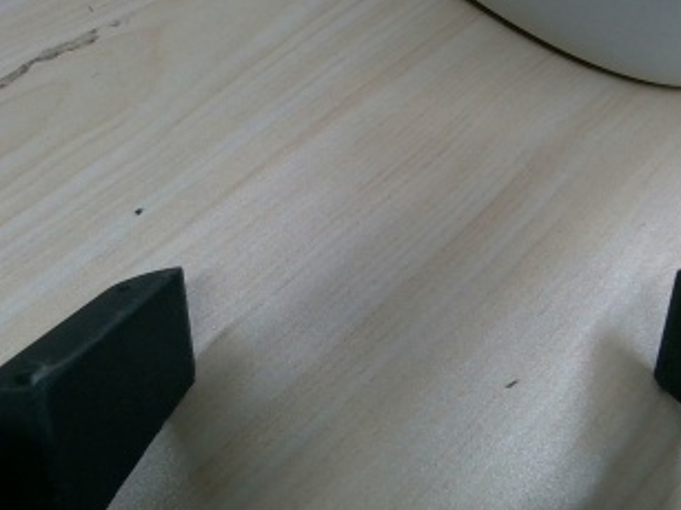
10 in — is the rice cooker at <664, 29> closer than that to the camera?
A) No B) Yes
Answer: B) Yes
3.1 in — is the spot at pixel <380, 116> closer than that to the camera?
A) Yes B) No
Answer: B) No
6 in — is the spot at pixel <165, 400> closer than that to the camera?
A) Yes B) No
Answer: A) Yes
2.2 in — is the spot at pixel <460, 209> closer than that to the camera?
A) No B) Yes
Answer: A) No
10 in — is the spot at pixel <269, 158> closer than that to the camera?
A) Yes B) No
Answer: A) Yes
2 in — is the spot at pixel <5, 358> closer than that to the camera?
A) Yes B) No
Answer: B) No
